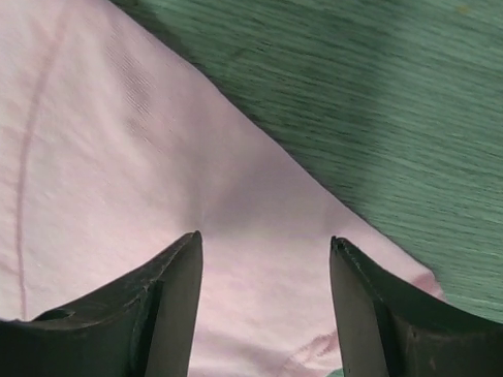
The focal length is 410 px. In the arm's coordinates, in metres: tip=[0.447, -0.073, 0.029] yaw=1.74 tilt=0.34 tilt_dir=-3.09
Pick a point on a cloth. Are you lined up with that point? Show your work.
Cloth: at (91, 149)
Spot straight below the gripper: (265, 229)
Offset right in the image ≈ -0.058 m
Offset up in the image ≈ 0.035 m
Image right, in the arm's axes = (cos(yaw), sin(yaw)) = (cos(1.74), sin(1.74)) = (-0.168, 0.986)
Image up, in the arm's axes = (-sin(yaw), cos(yaw)) = (-0.986, -0.168)
Move = offset right × image right + offset up × image up = -0.058 × (-0.168, 0.986) + 0.035 × (-0.986, -0.168) = (-0.025, -0.063) m
Goal = tip + move = (0.447, -0.073) + (-0.025, -0.063) = (0.422, -0.136) m
Distance to move = √((-0.025)² + (-0.063)²) = 0.068 m
Lined up (within 0.02 m)? 0.068 ≥ 0.02, so no
